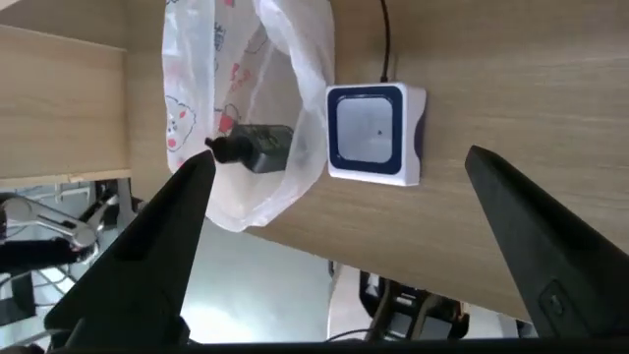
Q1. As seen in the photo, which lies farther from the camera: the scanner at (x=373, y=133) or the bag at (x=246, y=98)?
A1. bag

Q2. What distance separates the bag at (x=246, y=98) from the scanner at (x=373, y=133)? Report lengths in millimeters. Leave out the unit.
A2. 253

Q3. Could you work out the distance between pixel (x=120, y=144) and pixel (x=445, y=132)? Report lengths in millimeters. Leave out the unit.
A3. 705

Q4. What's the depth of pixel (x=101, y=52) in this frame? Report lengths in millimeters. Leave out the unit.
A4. 658

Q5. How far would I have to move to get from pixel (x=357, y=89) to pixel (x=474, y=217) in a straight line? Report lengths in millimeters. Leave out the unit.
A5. 176

